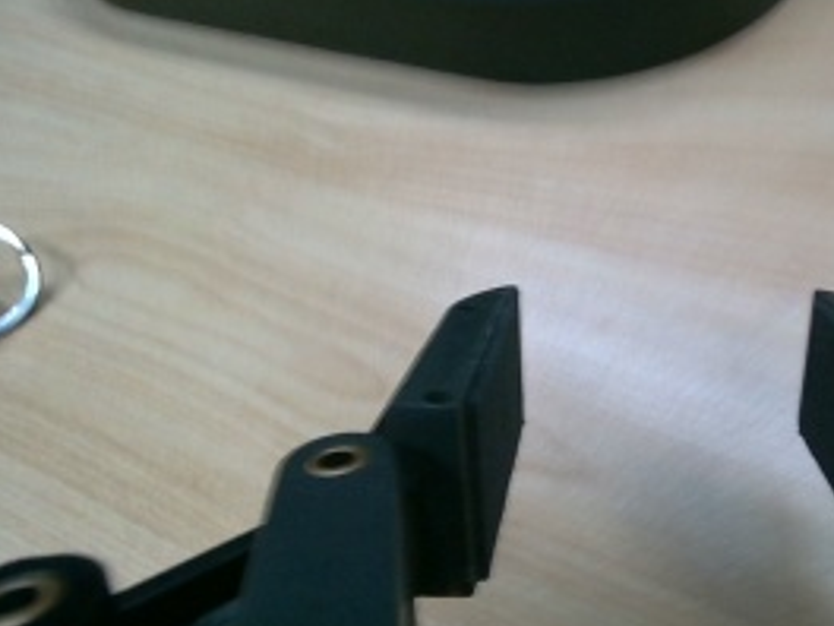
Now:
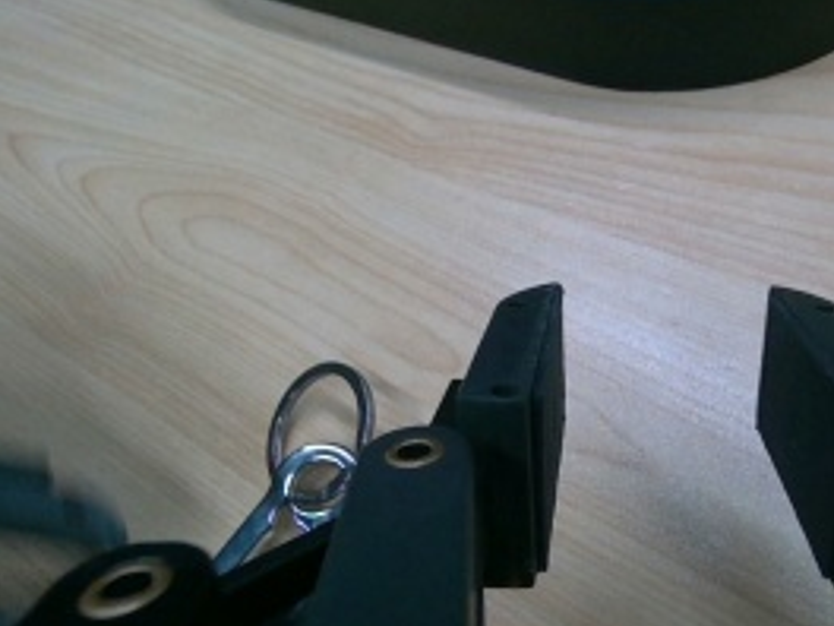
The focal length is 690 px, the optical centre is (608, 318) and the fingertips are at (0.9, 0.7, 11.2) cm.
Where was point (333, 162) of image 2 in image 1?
[233, 185]
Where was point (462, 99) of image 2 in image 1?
[366, 107]
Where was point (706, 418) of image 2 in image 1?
[648, 418]
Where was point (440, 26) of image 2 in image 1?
[339, 34]
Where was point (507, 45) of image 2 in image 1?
[411, 48]
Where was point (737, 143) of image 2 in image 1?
[655, 131]
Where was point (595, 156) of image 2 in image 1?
[512, 155]
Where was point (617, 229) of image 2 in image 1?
[540, 229]
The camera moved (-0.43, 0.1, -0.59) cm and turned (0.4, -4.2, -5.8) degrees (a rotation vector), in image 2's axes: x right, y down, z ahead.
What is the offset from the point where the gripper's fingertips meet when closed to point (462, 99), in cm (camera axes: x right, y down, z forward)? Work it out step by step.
Match in image 1: (366, 107)
Lens distortion: small
Corrected for the turn = (366, 107) rotated by (-0.4, 4.2, 5.8) degrees = (443, 96)
Disparity in x = 443 − 462 = -19 px
Pixels from centre = 443 − 608 = -165 px
Depth = (focal length × move right − pixels from centre × move ahead) / disparity = (690 × (-0.43) − (-165) × (-0.59)) / (-19) = (-296.7 − 97.35) / (-19) = -394.05 / (-19) = 20.7 cm
Right of the camera = (x − centre x) × depth / focal length = (462 − 608) × 20.7 / 690 = -4.4 cm
Down from the camera = (y − centre y) × depth / focal length = (99 − 318) × 20.7 / 690 = -6.6 cm
From the fingertips = (right, down, depth) − fingertips = (-4.4, -6.6, 20.7) − (0.9, 0.7, 11.2) = (-5.3, -7.3, 9.5) cm
Would the fingertips close on that exact spot? no
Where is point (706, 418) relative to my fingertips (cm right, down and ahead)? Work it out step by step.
Match in image 1: (648, 418)
Lens distortion: small
Corrected for the turn = (648, 418) rotated by (-0.4, 4.2, 5.8) degrees = (688, 430)
Disparity in x = 688 − 706 = -18 px
Pixels from centre = 688 − 608 = 80 px
Depth = (focal length × move right − pixels from centre × move ahead) / disparity = (690 × (-0.43) − 80 × (-0.59)) / (-18) = (-296.7 − (-47.2)) / (-18) = -249.5 / (-18) = 13.9 cm
Right of the camera = (x − centre x) × depth / focal length = (706 − 608) × 13.9 / 690 = 2.0 cm
Down from the camera = (y − centre y) × depth / focal length = (418 − 318) × 13.9 / 690 = 2.0 cm
From the fingertips = (right, down, depth) − fingertips = (2.0, 2.0, 13.9) − (0.9, 0.7, 11.2) = (1.1, 1.3, 2.7) cm
Would the fingertips close on that exact spot? no
